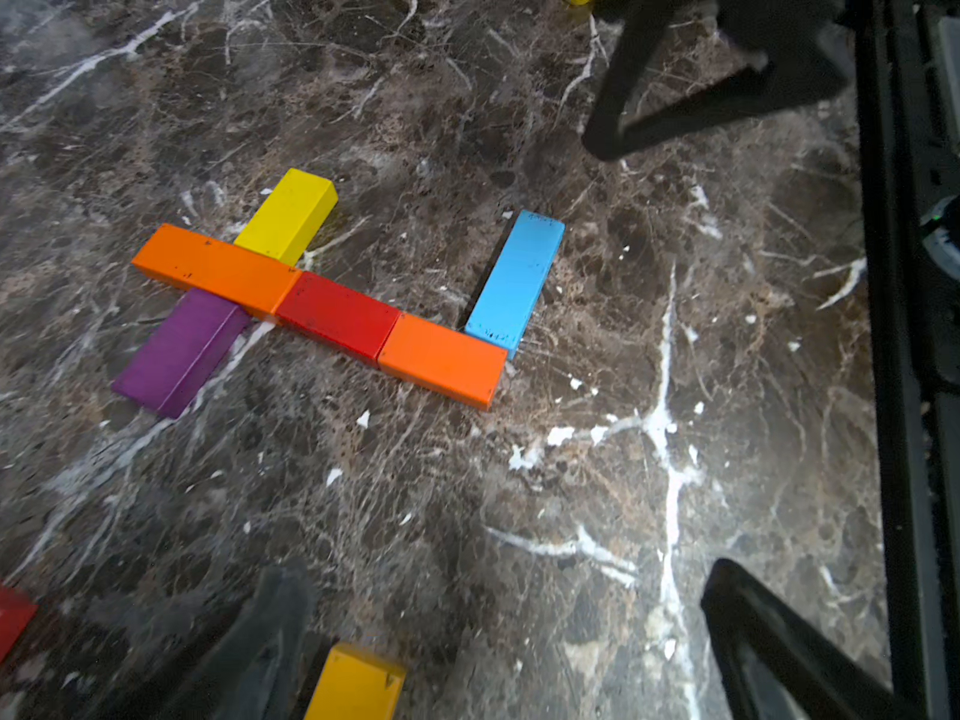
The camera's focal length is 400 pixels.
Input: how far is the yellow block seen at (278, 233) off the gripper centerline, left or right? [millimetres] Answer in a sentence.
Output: The TCP must translate sideways to align with the yellow block seen at (278, 233), by 126 mm left.
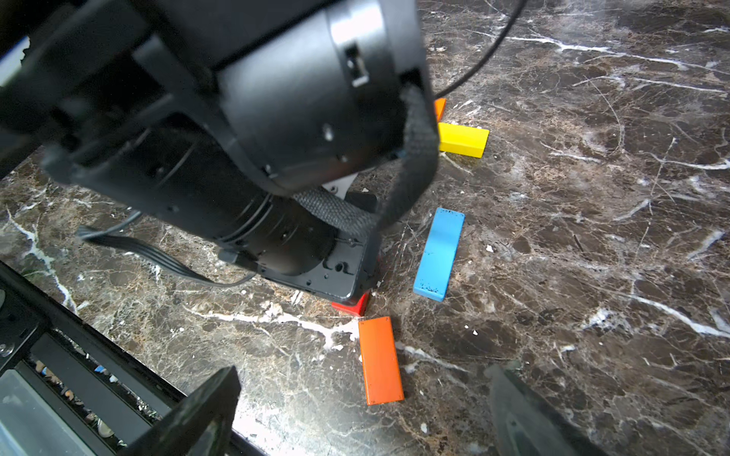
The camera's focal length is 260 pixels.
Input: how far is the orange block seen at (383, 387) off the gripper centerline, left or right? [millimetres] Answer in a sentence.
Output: The TCP must translate sideways to align with the orange block seen at (383, 387), by 17 mm right.
